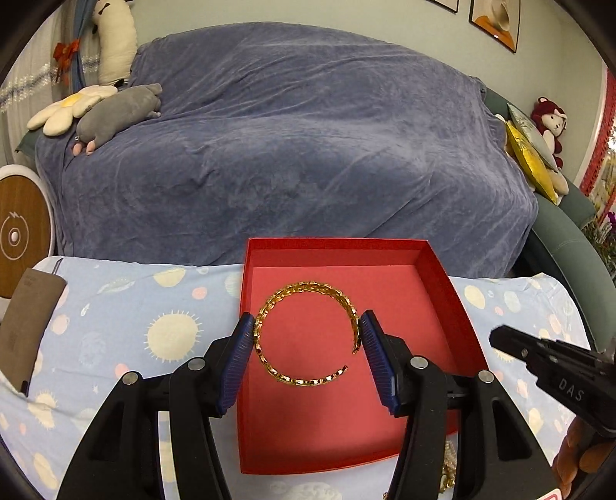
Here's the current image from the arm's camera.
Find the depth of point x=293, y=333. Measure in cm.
25 cm.
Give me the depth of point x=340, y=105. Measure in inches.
33 in.
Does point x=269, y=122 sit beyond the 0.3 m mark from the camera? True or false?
True.
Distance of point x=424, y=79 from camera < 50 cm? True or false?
False.
